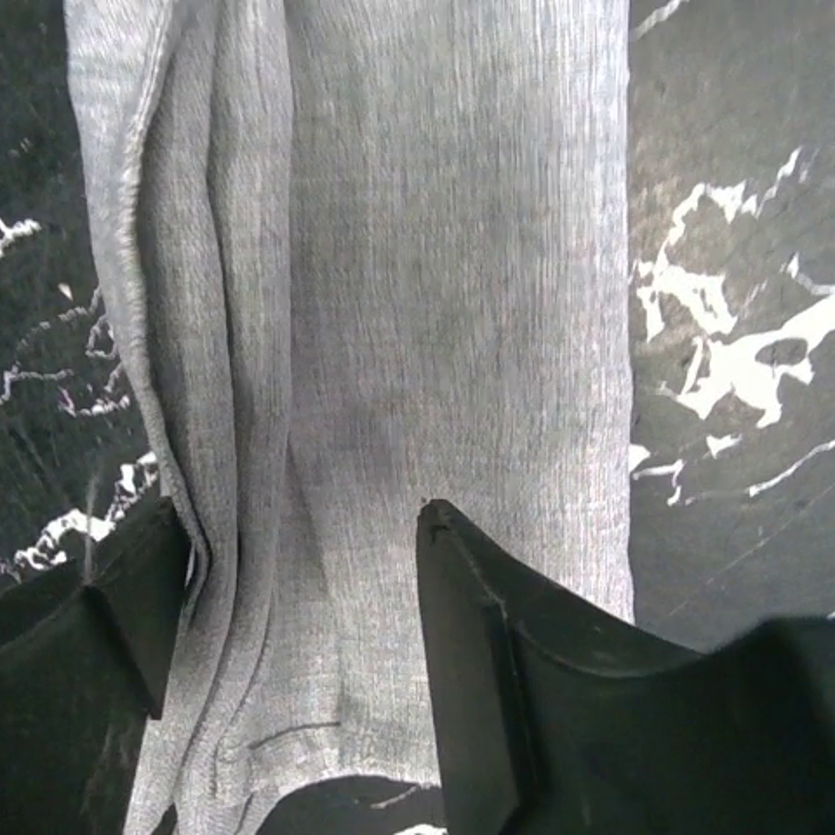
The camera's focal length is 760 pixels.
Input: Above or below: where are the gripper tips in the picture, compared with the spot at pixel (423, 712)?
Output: above
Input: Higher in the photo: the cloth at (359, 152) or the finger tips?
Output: the cloth at (359, 152)
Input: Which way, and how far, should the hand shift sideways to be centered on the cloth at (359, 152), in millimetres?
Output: 13 millimetres right
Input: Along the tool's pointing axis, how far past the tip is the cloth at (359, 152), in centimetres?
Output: roughly 6.2 centimetres
